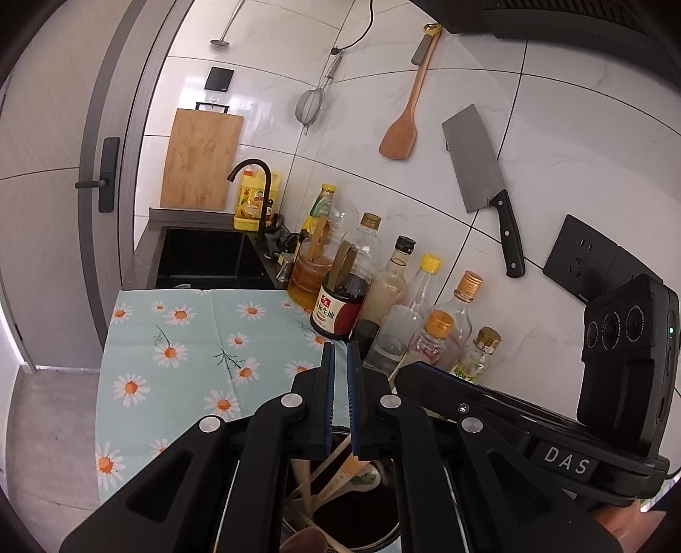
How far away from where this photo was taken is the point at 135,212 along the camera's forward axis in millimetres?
726

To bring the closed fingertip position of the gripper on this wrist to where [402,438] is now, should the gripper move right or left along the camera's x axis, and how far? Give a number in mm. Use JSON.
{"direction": "right", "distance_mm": 17}

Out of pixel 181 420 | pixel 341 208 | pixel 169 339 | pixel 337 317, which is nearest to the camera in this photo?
pixel 181 420

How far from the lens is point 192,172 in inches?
29.54

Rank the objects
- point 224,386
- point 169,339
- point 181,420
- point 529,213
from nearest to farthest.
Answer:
point 181,420, point 529,213, point 224,386, point 169,339

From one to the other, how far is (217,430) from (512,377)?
390 mm

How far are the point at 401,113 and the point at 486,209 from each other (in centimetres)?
30.5

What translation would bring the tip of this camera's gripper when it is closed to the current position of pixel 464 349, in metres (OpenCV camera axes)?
(0.172, 0.055, 0.202)

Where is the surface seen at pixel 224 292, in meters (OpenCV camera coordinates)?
(-0.268, 0.019, 0.557)

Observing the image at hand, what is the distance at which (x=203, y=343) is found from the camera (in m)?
0.405

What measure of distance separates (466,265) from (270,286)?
48.5 cm

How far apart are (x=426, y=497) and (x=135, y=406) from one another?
38.3cm

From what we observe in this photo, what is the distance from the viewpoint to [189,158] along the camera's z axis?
0.719 metres

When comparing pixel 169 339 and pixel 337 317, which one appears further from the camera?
pixel 337 317

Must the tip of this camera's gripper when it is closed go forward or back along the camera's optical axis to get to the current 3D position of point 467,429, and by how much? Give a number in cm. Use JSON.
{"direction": "back", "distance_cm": 6.7}

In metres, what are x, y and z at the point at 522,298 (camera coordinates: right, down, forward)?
(0.253, 0.020, 0.305)

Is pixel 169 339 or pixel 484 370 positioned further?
pixel 169 339

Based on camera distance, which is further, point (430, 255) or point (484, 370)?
point (430, 255)

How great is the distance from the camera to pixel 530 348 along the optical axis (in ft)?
0.957

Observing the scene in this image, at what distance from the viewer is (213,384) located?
0.344 metres

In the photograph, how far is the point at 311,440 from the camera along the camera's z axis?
0.221 feet

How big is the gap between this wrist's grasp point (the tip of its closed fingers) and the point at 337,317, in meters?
0.383

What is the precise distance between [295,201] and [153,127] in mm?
614

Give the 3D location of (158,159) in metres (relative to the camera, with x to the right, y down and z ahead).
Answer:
(-0.642, -0.438, 0.678)

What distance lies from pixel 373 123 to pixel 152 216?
806 millimetres

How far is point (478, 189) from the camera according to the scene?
34.7 cm

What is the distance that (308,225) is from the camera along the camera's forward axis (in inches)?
25.96
